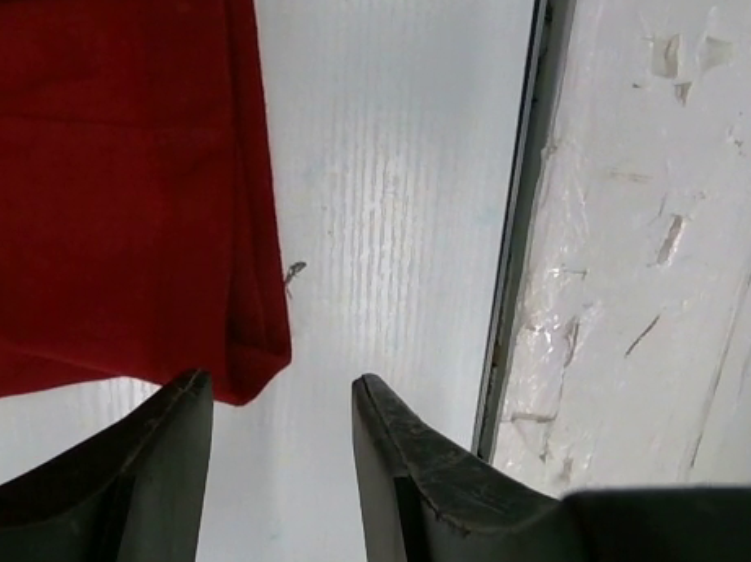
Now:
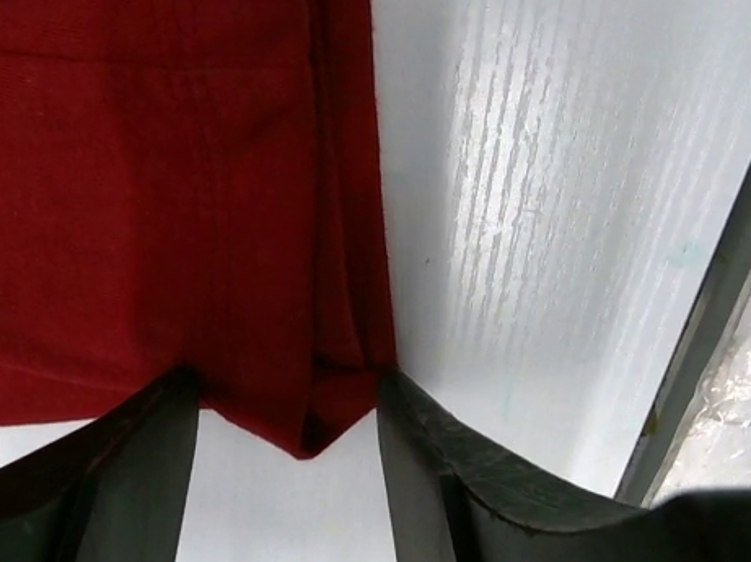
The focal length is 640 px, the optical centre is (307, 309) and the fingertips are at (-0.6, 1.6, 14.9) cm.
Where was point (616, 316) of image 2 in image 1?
[454, 261]
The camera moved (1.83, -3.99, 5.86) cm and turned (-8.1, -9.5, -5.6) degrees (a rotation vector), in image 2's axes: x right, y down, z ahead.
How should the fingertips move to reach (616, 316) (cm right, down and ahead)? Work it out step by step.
Match in image 1: (454, 261)
Lens distortion: small
Without the rotation = (454, 261) rotated by (8.1, 9.5, 5.6) degrees = (585, 184)
Shift in y = 184 − 316 = -132 px
Pixels from centre = 184 − 309 = -125 px
Depth = (focal length × move down − pixels from centre × move ahead) ÷ shift = (640 × (-3.99) − (-125) × 5.86) ÷ (-132) = (-2553.6 − (-732.5)) ÷ (-132) = -1821.1 ÷ (-132) = 13.8 cm
Right of the camera = (x − centre x) × depth ÷ focal length = (616 − 307) × 13.8 ÷ 640 = 6.7 cm
Down from the camera = (y − centre y) × depth ÷ focal length = (316 − 309) × 13.8 ÷ 640 = 0.2 cm
Offset = (right, down, depth) − fingertips = (6.7, 0.2, 13.8) − (-0.6, 1.6, 14.9) = (7.3, -1.4, -1.1) cm
Would closing now pinch that exact spot? no
